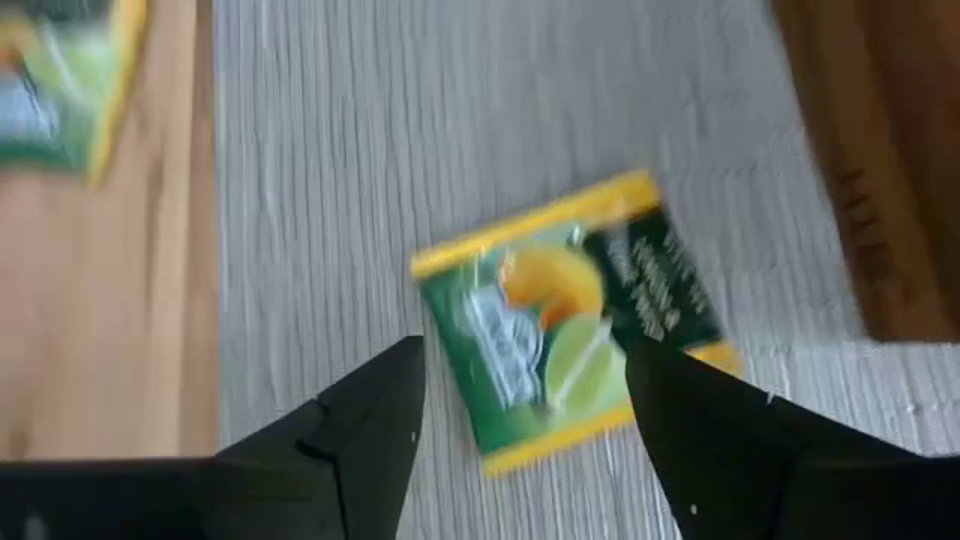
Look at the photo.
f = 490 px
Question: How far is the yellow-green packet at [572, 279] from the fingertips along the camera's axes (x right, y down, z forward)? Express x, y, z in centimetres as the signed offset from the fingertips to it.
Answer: (1.3, -1.6, 2.8)

